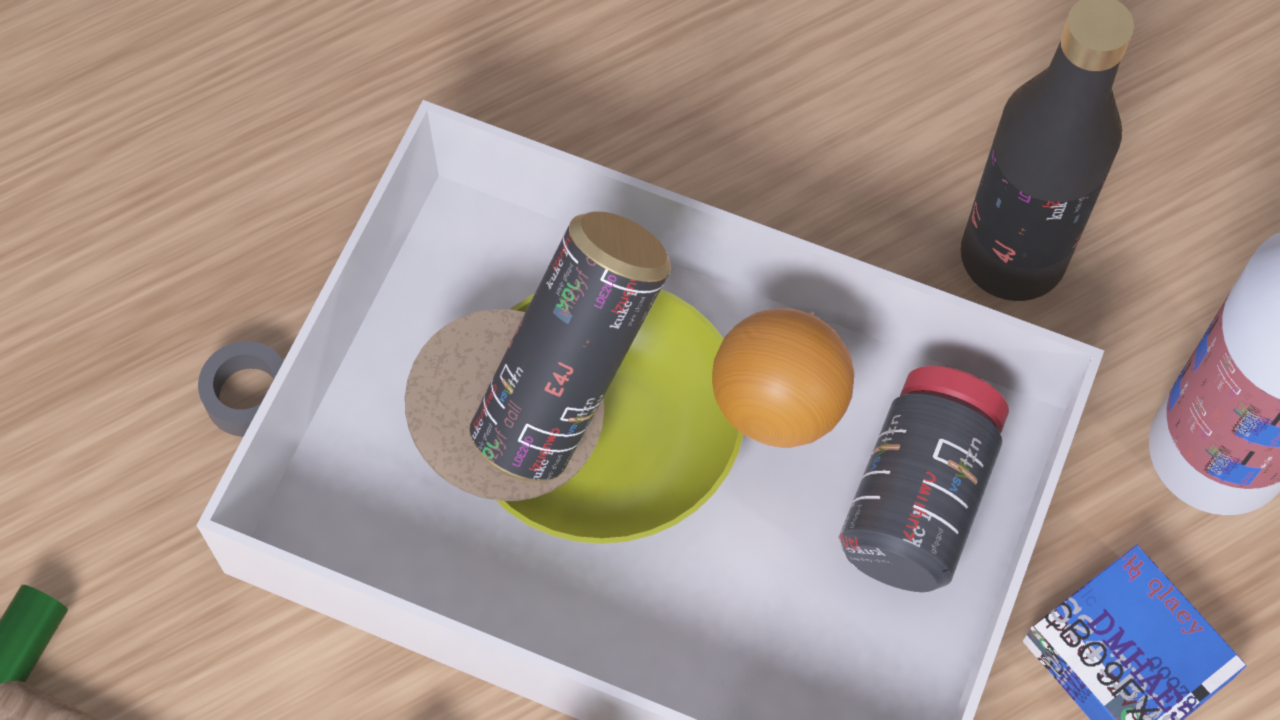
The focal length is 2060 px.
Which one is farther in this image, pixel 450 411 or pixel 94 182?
pixel 94 182

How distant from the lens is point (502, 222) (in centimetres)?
115.1

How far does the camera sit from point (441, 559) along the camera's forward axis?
107.1 centimetres

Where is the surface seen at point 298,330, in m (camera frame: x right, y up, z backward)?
(-0.187, 0.016, -1.127)

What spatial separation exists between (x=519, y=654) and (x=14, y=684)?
25.9cm

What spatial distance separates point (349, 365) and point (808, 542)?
265 millimetres

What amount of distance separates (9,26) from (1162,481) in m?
0.706

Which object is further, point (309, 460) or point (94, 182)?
point (94, 182)

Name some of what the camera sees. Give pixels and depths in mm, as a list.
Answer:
- bottle (1049, 159): 1002 mm

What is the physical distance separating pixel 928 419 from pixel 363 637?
30.9cm

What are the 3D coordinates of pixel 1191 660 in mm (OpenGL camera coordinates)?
(274, -149, -1024)

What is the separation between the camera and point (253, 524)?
107.1 centimetres

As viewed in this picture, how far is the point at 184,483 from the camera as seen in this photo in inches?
42.93

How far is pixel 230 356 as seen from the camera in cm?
109.9

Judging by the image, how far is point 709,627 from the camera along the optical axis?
1.057 metres

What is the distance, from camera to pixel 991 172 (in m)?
1.052

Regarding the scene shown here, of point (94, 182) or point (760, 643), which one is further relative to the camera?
point (94, 182)

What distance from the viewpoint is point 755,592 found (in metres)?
1.064
